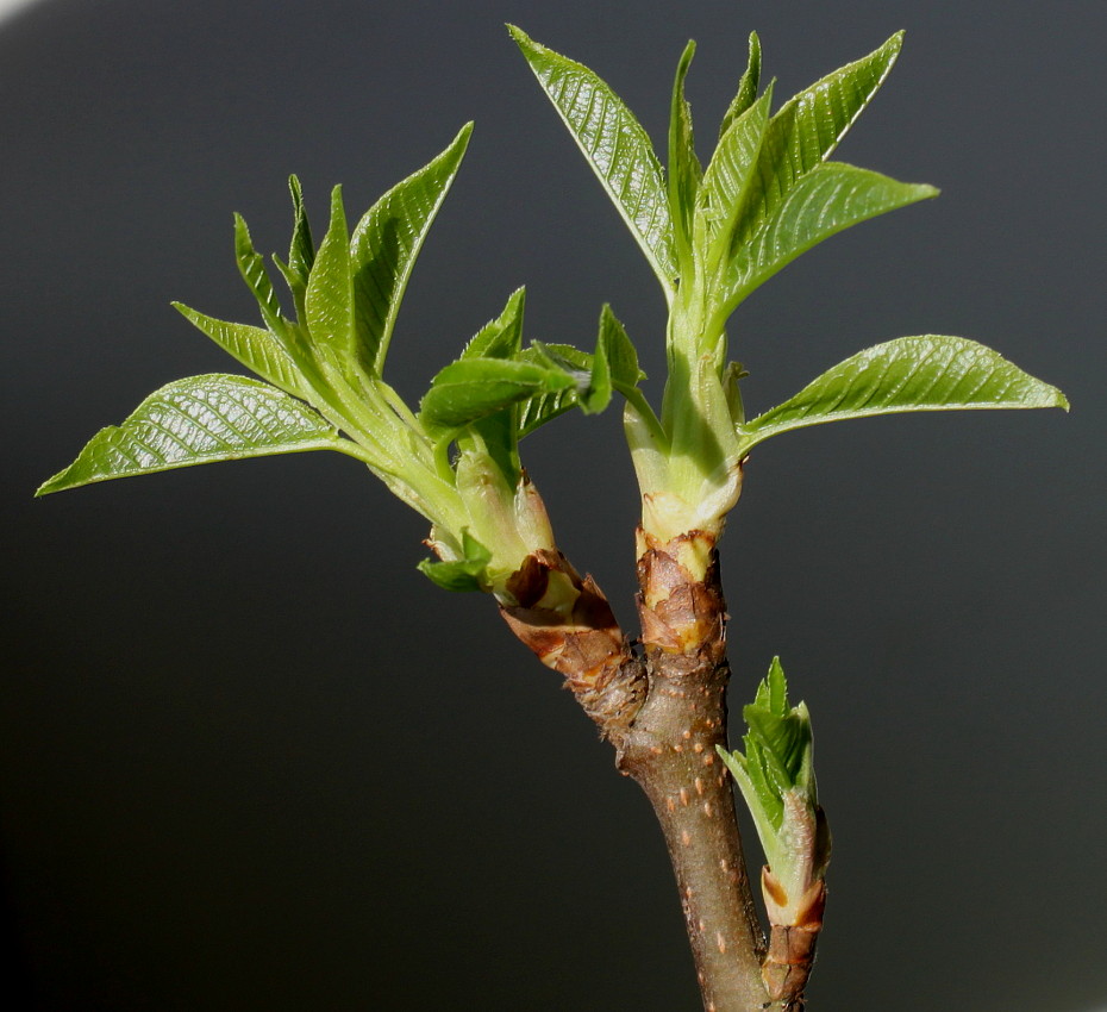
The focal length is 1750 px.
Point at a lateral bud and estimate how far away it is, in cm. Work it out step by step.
Pixel: (786, 831)
Edges: (774, 657), (800, 1007)
Span in pixels = √((800 - 774)² + (1007 - 657)²) = 351 px
Real span ≈ 3.1 cm
Distance from the camera = focal length × real span / span in pixels = 1750 × 3.1 / 351 = 15.5 cm
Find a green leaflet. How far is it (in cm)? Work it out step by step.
Pixel: (907, 385)
Edges: (738, 430), (1055, 387)
Span in pixels = √((1055 - 738)² + (430 - 387)²) = 320 px
Real span ≈ 2.6 cm
Distance from the camera = focal length × real span / span in pixels = 1750 × 2.6 / 320 = 14.2 cm
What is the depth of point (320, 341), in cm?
14.7
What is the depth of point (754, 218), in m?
0.15
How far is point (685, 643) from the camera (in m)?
0.15
